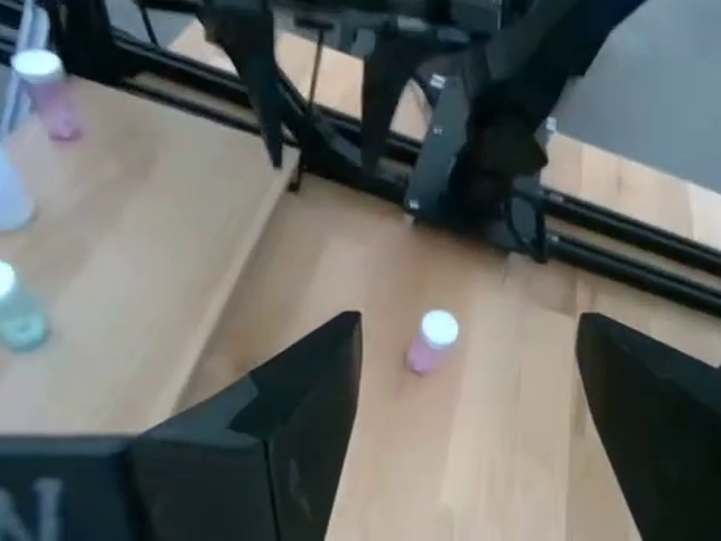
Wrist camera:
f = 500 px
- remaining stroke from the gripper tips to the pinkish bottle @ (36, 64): 25.8 centimeters
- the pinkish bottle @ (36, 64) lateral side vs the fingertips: left
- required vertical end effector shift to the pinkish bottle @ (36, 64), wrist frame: 6.1 centimeters up
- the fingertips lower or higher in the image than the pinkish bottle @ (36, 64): lower
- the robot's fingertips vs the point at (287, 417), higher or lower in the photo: higher
